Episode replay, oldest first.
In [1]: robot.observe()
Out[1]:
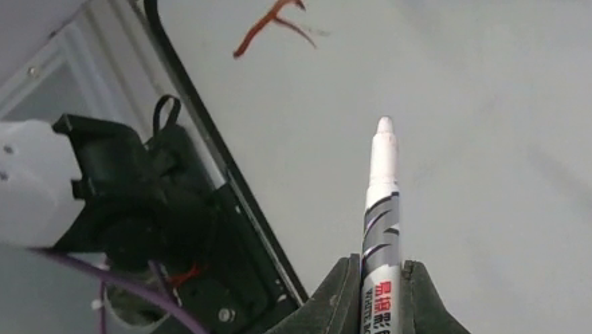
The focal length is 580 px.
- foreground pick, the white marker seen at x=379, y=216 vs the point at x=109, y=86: white marker seen at x=379, y=216
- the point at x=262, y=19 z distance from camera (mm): 248
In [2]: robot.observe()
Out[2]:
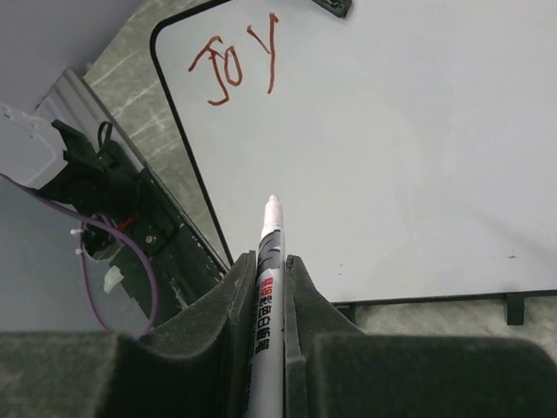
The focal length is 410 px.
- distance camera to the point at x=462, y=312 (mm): 382
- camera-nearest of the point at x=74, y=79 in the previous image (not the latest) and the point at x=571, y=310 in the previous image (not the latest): point at x=571, y=310 in the previous image (not the latest)
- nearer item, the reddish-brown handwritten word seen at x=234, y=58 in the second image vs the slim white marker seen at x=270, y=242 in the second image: slim white marker
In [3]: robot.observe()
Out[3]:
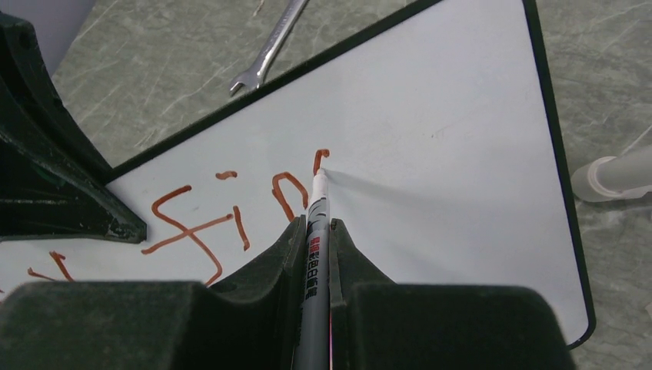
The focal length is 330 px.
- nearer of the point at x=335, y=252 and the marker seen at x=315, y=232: point at x=335, y=252
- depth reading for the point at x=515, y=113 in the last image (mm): 169
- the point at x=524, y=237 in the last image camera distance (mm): 207
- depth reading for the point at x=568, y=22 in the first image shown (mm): 200
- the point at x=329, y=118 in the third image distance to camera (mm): 169
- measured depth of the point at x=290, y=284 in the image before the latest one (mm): 111
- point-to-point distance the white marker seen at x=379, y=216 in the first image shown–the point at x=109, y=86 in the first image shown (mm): 523
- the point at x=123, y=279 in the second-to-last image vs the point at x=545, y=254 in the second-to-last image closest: point at x=545, y=254 in the second-to-last image
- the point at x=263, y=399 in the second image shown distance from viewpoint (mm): 86
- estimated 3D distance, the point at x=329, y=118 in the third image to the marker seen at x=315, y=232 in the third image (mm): 64
